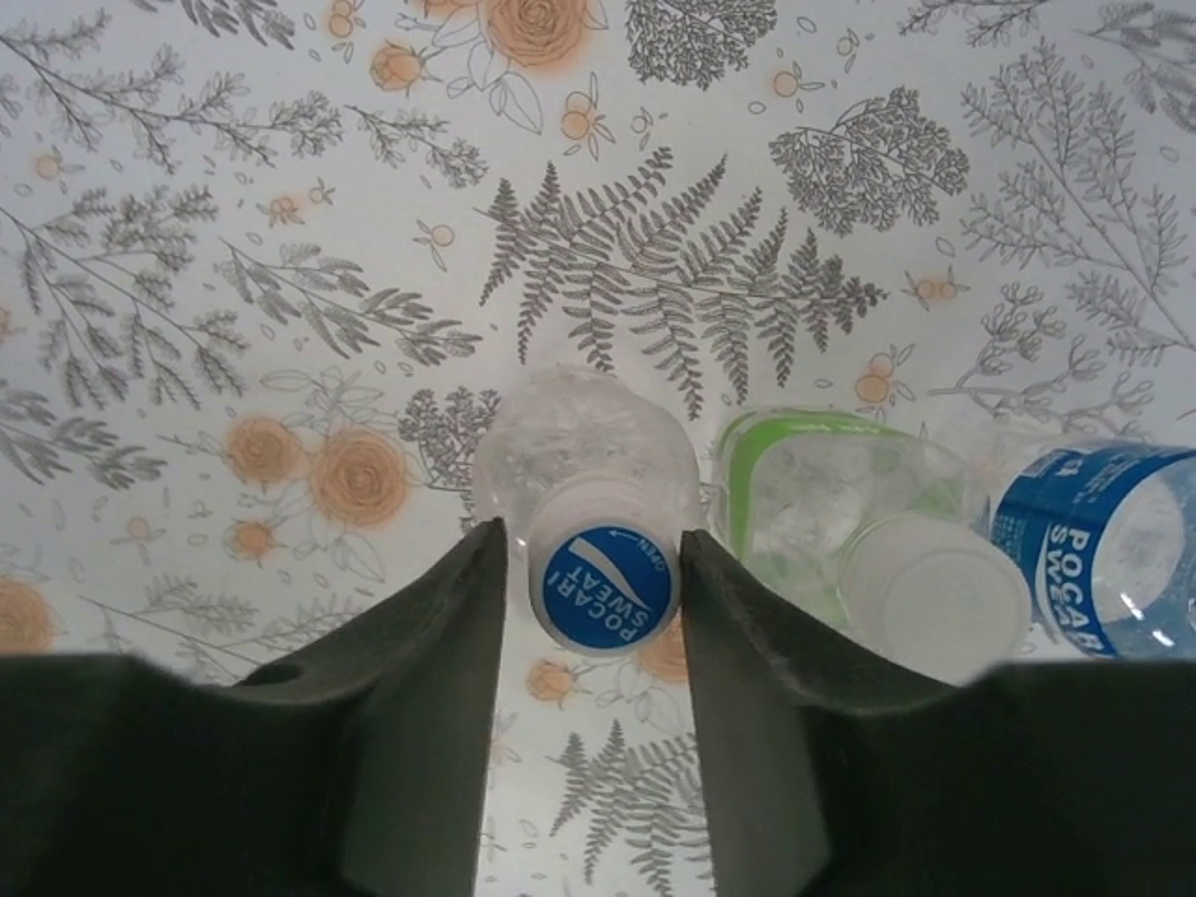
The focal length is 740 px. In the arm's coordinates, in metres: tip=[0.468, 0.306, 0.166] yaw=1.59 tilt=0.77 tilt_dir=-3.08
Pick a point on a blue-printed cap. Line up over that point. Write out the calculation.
Blue-printed cap: at (612, 587)
Spot straight below the gripper: (593, 540)
Gap right in the image ≈ 0.004 m
Gap up in the image ≈ -0.003 m
Image right, in the arm's axes = (cos(yaw), sin(yaw)) = (cos(1.59), sin(1.59)) = (-0.019, 1.000)
Image up, in the arm's axes = (-sin(yaw), cos(yaw)) = (-1.000, -0.019)
Move = gap right × image right + gap up × image up = 0.004 × (-0.019, 1.000) + (-0.003) × (-1.000, -0.019) = (0.003, 0.004) m
Target = tip + move = (0.468, 0.306) + (0.003, 0.004) = (0.471, 0.310) m
Length of the move = √(0.003² + 0.004²) = 0.005 m
Lined up before moving (within 0.02 m)? 0.005 < 0.02, so yes
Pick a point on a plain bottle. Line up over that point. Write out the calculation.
Plain bottle: at (561, 449)
Spot straight below the gripper: (593, 540)
Gap right in the image ≈ -0.021 m
Gap up in the image ≈ 0.003 m
Image right, in the arm's axes = (cos(yaw), sin(yaw)) = (cos(1.59), sin(1.59)) = (-0.019, 1.000)
Image up, in the arm's axes = (-sin(yaw), cos(yaw)) = (-1.000, -0.019)
Move = gap right × image right + gap up × image up = -0.021 × (-0.019, 1.000) + 0.003 × (-1.000, -0.019) = (-0.003, -0.021) m
Target = tip + move = (0.468, 0.306) + (-0.003, -0.021) = (0.465, 0.285) m
Length of the move = √((-0.003)² + (-0.021)²) = 0.021 m
Lined up before moving (within 0.02 m)? 0.021 ≥ 0.02, so no
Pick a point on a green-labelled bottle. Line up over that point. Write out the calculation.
Green-labelled bottle: at (802, 498)
Spot straight below the gripper: (593, 540)
Gap right in the image ≈ 0.053 m
Gap up in the image ≈ 0.001 m
Image right, in the arm's axes = (cos(yaw), sin(yaw)) = (cos(1.59), sin(1.59)) = (-0.019, 1.000)
Image up, in the arm's axes = (-sin(yaw), cos(yaw)) = (-1.000, -0.019)
Move = gap right × image right + gap up × image up = 0.053 × (-0.019, 1.000) + 0.001 × (-1.000, -0.019) = (-0.002, 0.053) m
Target = tip + move = (0.468, 0.306) + (-0.002, 0.053) = (0.466, 0.359) m
Length of the move = √((-0.002)² + 0.053²) = 0.053 m
Lined up before moving (within 0.02 m)? 0.053 ≥ 0.02, so no
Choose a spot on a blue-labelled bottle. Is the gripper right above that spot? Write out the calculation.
Blue-labelled bottle: at (1103, 541)
Spot straight below the gripper: (593, 540)
Gap right in the image ≈ 0.126 m
Gap up in the image ≈ -0.007 m
Image right, in the arm's axes = (cos(yaw), sin(yaw)) = (cos(1.59), sin(1.59)) = (-0.019, 1.000)
Image up, in the arm's axes = (-sin(yaw), cos(yaw)) = (-1.000, -0.019)
Move = gap right × image right + gap up × image up = 0.126 × (-0.019, 1.000) + (-0.007) × (-1.000, -0.019) = (0.005, 0.126) m
Target = tip + move = (0.468, 0.306) + (0.005, 0.126) = (0.473, 0.432) m
Length of the move = √(0.005² + 0.126²) = 0.126 m
Lined up (within 0.02 m)? 0.126 ≥ 0.02, so no
